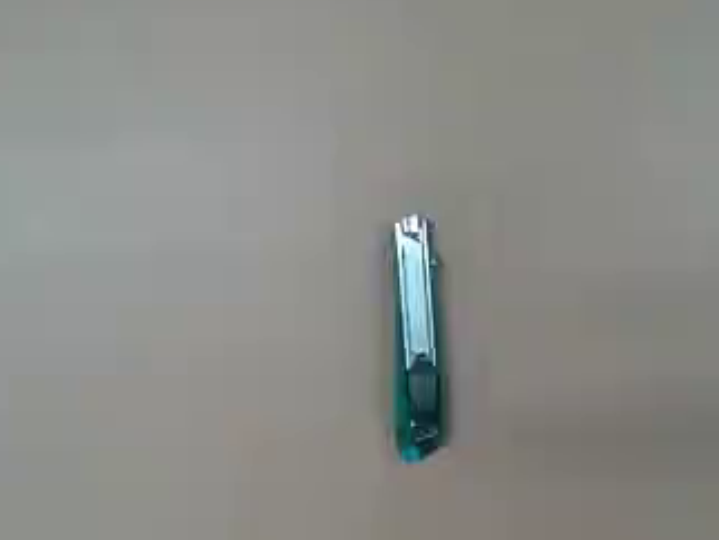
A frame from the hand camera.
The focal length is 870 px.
Estimate the true distance between the knife @ 414,333 and pixel 367,304. [cm] Number only.
4.0
How far into the scene is pixel 181,509, counting from the camera, in cm? Number only.
62.8
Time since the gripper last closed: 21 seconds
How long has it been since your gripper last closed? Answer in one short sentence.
It has been 21 seconds since my gripper last closed.
Where along the depth axis is pixel 367,304, counting from the camera, in cm? Number only.
61.7
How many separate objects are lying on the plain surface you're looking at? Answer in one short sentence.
There is one object on the surface.
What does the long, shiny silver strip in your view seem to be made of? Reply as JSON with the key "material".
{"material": "metal"}
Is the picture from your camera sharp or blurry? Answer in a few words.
Somewhat blurry.
Would you say the knife @ 414,333 sits under 36 centimetres away from the camera?
No.
